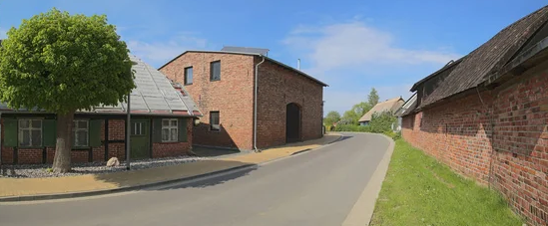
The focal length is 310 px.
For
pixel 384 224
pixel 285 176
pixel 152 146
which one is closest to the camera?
pixel 384 224

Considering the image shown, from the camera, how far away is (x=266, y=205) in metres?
6.55

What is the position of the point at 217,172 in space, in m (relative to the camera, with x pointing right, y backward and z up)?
(-2.02, -11.00, -2.13)

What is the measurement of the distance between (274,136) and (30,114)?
1331cm

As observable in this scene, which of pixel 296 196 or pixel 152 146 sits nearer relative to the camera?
pixel 296 196

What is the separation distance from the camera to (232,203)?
22.0ft

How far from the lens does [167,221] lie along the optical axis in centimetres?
551

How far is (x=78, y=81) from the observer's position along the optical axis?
885 centimetres

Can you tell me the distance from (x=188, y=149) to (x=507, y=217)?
1408 centimetres

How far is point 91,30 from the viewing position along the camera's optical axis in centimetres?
917

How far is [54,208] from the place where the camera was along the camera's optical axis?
653 cm

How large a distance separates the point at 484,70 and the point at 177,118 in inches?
511

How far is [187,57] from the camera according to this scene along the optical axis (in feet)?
77.0

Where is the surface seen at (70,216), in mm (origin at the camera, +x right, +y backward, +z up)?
(-3874, -5946, -1976)

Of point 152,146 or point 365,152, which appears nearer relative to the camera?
point 152,146

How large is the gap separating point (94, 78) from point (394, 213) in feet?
28.3

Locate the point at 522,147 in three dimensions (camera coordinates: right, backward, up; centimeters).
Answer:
(364, -443, -51)

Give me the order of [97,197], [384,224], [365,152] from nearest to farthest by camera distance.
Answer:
1. [384,224]
2. [97,197]
3. [365,152]

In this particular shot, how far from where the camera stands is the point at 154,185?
8.89 m

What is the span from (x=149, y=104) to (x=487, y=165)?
13496 mm

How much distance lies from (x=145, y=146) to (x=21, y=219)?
28.9 feet

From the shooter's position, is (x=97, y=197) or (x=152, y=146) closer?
(x=97, y=197)

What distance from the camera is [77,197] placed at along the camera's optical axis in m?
7.53
